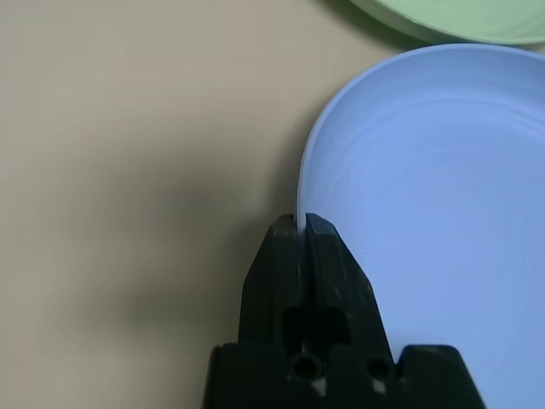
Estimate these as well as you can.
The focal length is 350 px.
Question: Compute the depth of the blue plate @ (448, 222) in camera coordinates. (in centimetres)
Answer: 14.1

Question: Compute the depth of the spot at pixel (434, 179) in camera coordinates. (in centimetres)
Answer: 14.4

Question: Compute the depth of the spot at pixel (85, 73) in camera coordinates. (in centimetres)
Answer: 15.4

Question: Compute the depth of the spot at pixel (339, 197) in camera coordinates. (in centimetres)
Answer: 13.6

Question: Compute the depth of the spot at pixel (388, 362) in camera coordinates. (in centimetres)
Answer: 6.2

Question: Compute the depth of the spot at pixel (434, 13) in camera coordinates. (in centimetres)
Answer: 16.4

